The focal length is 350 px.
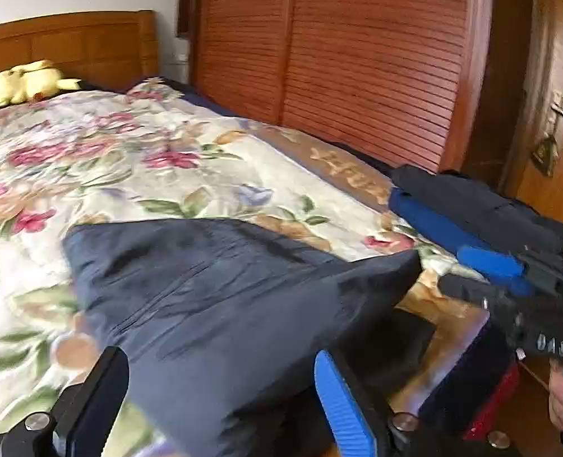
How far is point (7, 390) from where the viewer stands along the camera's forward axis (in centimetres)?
23.2

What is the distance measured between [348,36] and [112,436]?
1118 mm

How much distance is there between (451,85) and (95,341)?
0.914m

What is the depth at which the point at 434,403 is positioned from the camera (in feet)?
0.987

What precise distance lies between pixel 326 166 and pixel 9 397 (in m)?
0.744

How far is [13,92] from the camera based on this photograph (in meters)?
1.144

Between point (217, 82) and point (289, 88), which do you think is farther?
point (217, 82)

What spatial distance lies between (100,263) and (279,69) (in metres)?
1.127

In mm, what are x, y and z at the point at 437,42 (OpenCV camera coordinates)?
(420, -483, 736)

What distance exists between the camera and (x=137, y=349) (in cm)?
24.4

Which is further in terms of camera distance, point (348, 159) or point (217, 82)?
point (217, 82)

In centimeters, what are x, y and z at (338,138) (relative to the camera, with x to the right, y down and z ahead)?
(19.1, -29.4, 109.7)

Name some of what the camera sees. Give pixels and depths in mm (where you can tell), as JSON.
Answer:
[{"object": "dark navy garment", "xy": [230, 307]}, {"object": "floral blanket", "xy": [6, 206], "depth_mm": 540}]

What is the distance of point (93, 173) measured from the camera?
0.695 metres

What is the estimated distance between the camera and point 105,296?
30.1 cm

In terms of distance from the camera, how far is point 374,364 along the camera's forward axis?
306mm

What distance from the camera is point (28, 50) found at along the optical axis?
125.4 cm

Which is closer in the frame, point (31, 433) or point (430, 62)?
point (31, 433)
